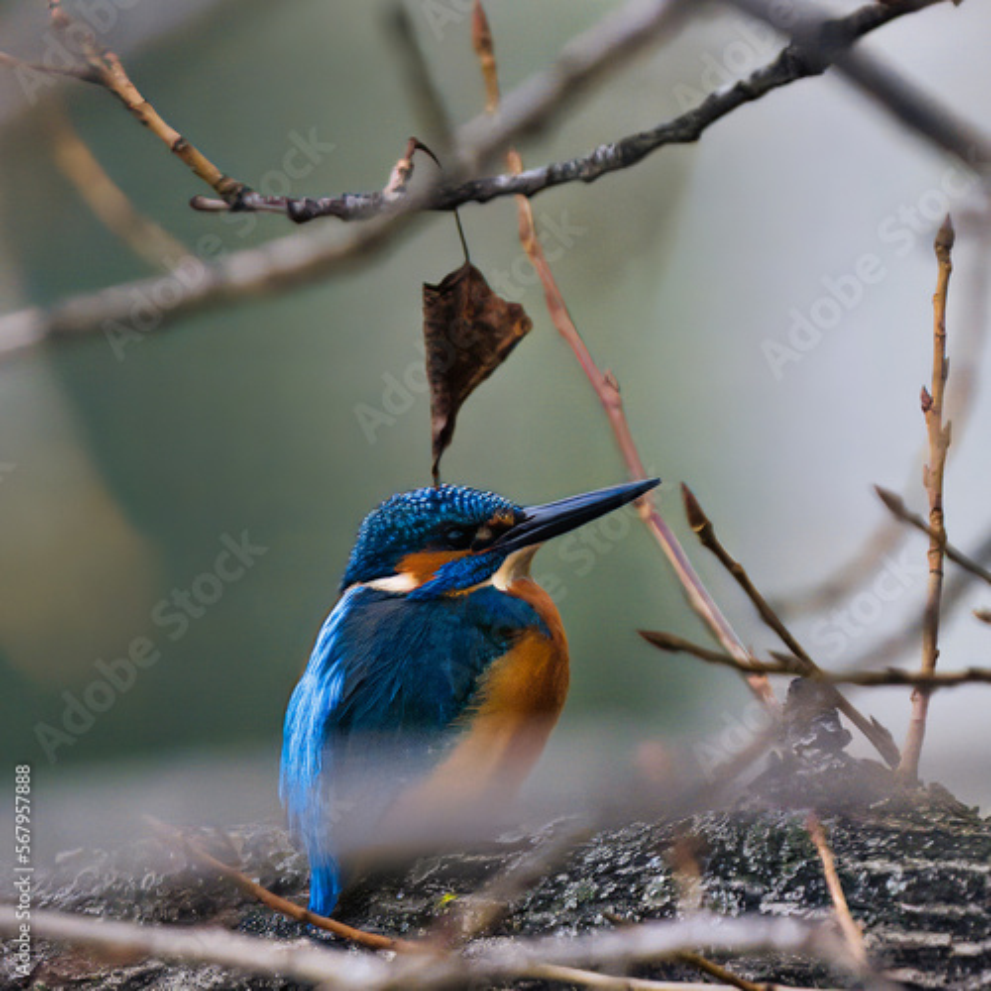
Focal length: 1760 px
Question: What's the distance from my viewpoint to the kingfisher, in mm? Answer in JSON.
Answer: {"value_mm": 257}

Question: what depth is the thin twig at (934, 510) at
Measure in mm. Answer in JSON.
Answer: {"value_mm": 218}

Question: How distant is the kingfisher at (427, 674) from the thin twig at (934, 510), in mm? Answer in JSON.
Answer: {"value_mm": 79}

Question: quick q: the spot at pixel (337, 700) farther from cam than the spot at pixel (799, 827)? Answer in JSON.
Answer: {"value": true}

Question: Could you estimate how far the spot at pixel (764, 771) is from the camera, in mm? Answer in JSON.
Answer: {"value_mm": 223}

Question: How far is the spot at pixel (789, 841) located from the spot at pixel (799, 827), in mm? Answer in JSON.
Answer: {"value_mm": 2}

